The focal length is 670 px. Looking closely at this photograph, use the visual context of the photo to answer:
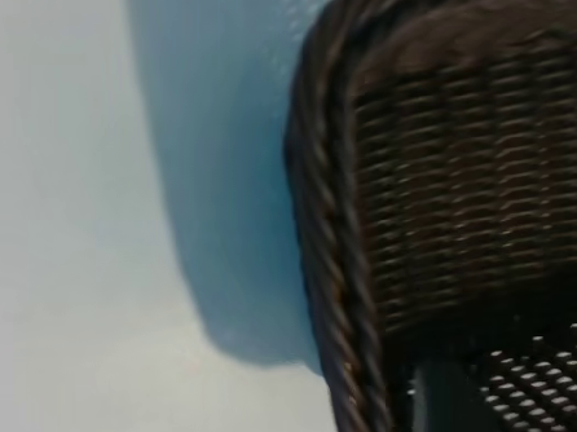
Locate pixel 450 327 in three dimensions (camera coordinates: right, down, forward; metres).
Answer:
(0.065, 0.045, 0.276)

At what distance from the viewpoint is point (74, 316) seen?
0.231m

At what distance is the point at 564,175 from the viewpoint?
27.0 centimetres

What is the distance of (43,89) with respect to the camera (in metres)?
0.204

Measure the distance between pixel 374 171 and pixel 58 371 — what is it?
13.3 centimetres

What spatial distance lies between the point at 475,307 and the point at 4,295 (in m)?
0.179

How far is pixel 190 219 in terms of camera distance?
23.5 cm

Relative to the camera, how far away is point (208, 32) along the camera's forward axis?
0.214m

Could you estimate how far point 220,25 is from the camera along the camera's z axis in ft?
0.704

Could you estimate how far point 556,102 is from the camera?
0.258m

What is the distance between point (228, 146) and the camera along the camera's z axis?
0.232m

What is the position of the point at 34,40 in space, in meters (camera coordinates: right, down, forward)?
(-0.077, -0.053, 0.199)

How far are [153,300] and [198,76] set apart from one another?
8.2 cm

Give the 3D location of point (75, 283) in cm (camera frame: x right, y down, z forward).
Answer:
(-7.2, 2.3, 22.7)

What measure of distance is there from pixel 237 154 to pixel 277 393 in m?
0.104

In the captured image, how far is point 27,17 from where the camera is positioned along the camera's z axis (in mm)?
197

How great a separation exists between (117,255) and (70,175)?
33 mm

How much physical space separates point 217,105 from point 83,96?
0.144ft
